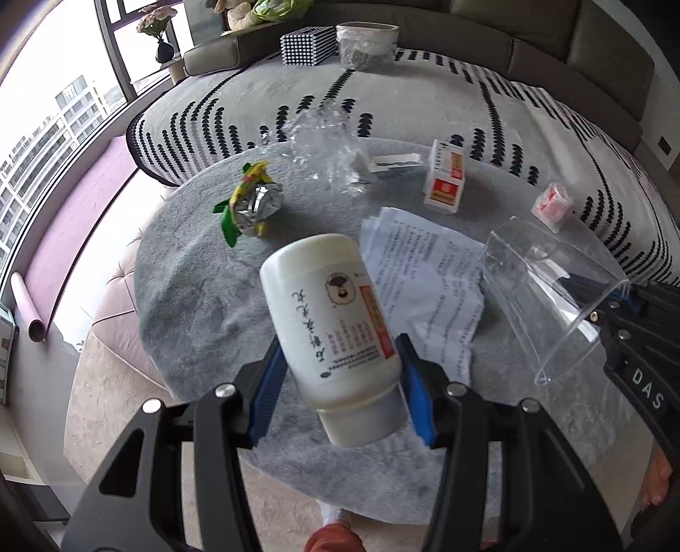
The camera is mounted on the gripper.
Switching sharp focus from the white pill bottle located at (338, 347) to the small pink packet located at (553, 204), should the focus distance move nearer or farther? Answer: farther
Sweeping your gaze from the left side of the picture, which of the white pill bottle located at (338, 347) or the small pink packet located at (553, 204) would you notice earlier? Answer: the white pill bottle
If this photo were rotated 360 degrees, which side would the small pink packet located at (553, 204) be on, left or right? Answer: right
